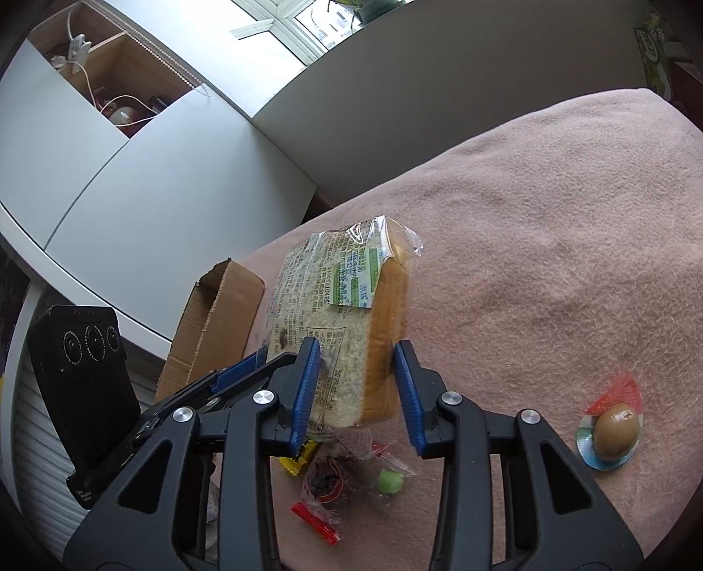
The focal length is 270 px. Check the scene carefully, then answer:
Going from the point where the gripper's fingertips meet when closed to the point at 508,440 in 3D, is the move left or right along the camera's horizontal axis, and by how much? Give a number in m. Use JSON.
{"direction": "right", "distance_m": 0.043}

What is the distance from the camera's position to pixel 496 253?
0.555 ft

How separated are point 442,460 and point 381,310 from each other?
0.330 ft

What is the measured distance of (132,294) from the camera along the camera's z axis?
0.389 m

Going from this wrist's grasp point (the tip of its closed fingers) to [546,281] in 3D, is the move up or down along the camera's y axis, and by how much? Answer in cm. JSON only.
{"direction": "up", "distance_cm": 3.4}

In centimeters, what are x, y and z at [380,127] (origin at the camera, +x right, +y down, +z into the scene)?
(7.3, -39.5, 63.1)

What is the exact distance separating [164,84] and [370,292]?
92.7 centimetres

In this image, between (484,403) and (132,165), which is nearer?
(484,403)

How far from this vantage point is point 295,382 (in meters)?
0.086

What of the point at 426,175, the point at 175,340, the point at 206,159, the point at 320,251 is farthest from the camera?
the point at 206,159

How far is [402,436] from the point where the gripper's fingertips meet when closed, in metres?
0.073

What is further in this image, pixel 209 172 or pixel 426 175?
pixel 209 172

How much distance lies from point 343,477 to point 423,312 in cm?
12.5

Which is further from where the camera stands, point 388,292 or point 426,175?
point 426,175

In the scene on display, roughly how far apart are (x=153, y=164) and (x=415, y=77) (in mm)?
632

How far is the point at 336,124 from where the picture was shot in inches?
25.60

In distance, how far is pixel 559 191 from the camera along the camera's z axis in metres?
0.152

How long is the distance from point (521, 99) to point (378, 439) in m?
0.723

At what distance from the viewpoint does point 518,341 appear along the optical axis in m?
0.133

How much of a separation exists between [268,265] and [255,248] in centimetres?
26.5

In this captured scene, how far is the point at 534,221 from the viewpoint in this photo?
0.159 meters

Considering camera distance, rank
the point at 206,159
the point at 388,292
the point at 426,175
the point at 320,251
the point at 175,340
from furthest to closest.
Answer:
the point at 206,159 > the point at 175,340 > the point at 426,175 > the point at 320,251 > the point at 388,292

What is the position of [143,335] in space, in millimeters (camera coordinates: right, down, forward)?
(-390, 108, 386)

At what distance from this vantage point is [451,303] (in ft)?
0.582

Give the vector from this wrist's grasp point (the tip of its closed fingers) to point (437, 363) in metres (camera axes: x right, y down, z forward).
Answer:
(0.053, 0.019, 0.034)

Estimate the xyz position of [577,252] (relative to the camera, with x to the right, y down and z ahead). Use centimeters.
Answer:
(14.0, -1.5, 12.5)

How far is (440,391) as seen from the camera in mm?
78
